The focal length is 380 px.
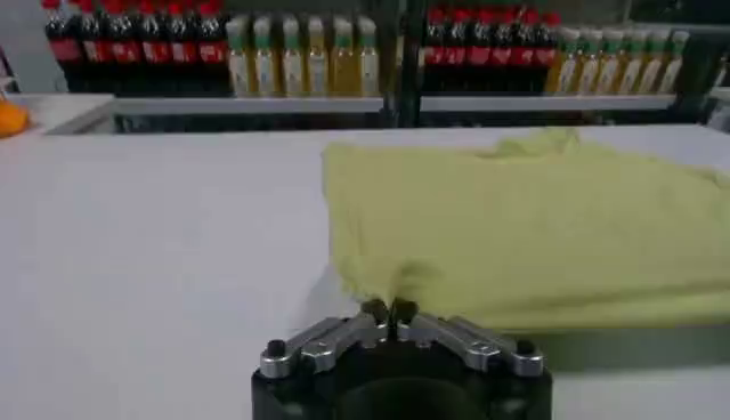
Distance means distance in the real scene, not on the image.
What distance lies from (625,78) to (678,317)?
1.24 meters

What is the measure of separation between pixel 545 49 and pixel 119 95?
1.21 m

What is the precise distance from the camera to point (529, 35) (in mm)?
1100

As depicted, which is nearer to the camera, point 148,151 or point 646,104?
point 148,151

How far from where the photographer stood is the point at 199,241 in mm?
343

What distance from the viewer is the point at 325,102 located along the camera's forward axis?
107.2cm

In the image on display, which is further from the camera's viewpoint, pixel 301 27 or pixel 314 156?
pixel 301 27

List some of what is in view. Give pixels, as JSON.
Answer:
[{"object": "cloth", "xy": [536, 229]}]

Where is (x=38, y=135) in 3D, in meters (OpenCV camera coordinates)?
(-0.503, -0.122, 0.573)

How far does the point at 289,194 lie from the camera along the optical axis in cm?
42.9

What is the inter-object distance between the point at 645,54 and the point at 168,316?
1.48m

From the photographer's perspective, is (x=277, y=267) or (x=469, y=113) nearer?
(x=277, y=267)

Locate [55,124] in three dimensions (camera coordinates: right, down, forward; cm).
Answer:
(-51.5, -14.9, 61.9)

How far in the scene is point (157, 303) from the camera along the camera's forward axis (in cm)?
27.4

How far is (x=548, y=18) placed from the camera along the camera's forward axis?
110.4 cm

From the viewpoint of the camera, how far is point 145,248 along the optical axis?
1.087ft

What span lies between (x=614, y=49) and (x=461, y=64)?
1.589 ft

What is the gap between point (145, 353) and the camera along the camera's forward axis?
236mm
